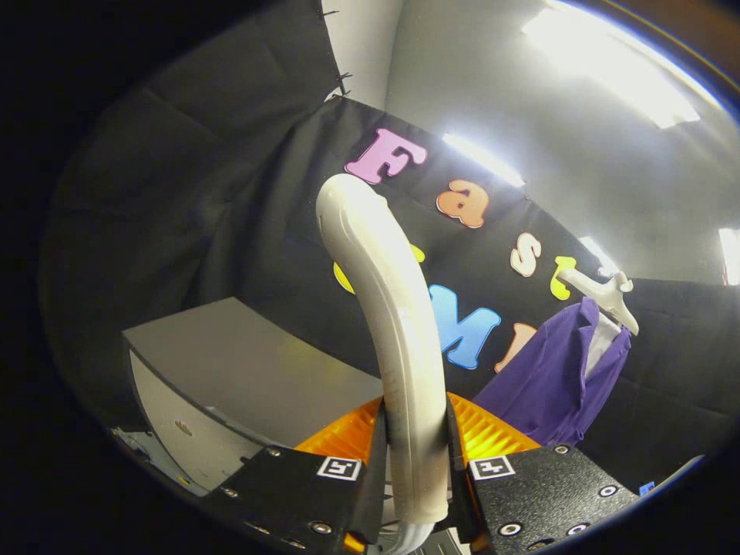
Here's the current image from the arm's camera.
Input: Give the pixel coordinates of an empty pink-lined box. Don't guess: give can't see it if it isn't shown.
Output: can't see it
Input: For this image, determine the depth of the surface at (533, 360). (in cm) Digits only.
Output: 38.9
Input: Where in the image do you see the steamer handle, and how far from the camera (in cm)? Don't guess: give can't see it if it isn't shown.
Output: (386, 308), 11.0 centimeters
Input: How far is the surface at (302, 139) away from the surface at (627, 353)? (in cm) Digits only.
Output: 128.6
